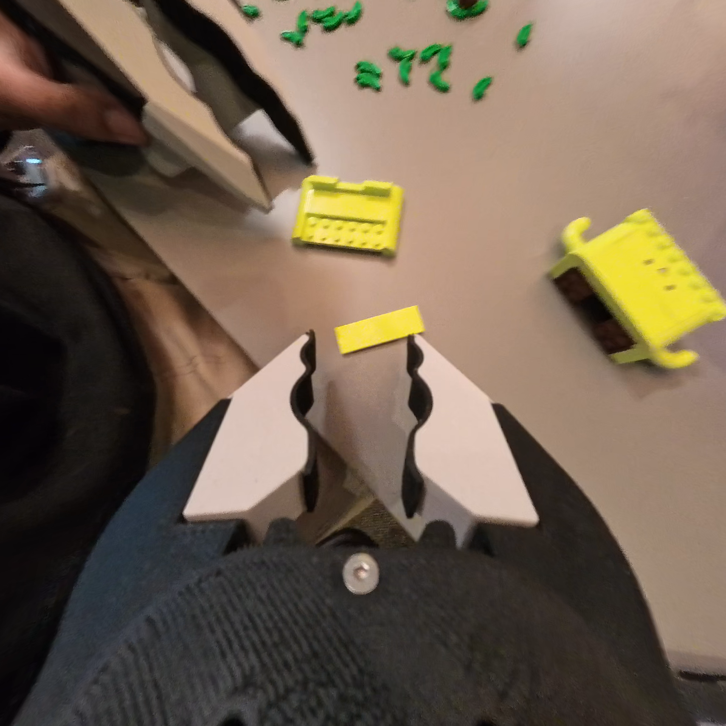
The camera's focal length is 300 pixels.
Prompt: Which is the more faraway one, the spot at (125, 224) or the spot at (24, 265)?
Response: The spot at (125, 224)

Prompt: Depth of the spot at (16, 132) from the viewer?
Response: 23 centimeters

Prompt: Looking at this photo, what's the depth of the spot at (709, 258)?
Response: 18 centimeters

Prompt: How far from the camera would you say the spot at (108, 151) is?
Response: 20 centimeters

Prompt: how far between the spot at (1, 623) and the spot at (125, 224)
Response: 25 centimeters

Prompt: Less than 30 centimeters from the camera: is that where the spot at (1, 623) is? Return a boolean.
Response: True

